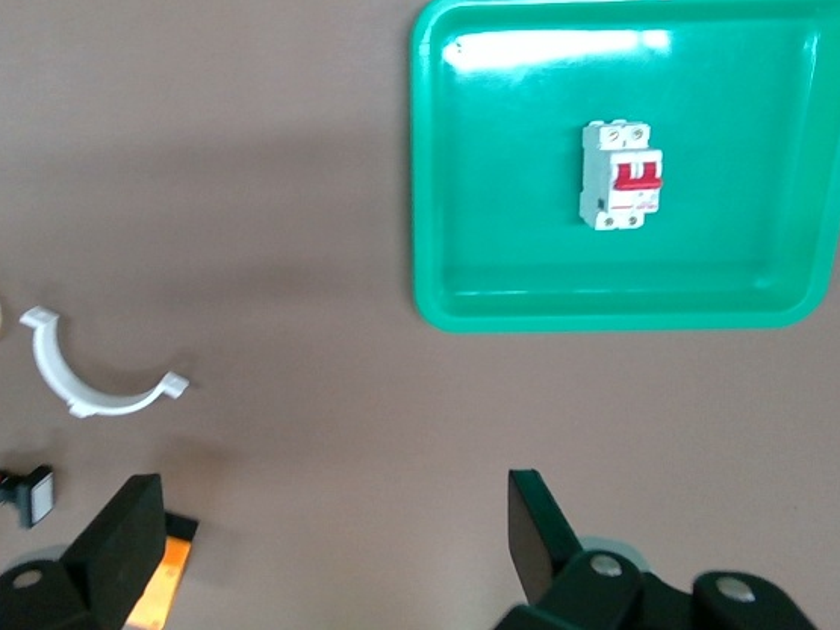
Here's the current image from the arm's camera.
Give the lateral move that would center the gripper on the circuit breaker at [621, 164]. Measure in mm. right 185mm
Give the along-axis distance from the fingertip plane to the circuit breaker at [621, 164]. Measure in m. about 0.255m
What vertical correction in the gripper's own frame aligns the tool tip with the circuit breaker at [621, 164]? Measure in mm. up 104mm
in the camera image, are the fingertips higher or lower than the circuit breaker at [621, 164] lower
